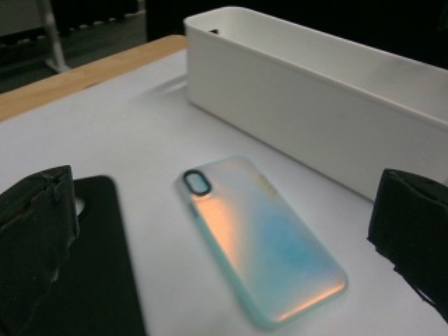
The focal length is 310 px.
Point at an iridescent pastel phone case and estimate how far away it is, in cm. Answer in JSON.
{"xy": [284, 272], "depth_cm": 21.7}
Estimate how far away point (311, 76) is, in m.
0.245
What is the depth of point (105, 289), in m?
0.190
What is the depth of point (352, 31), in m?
0.802
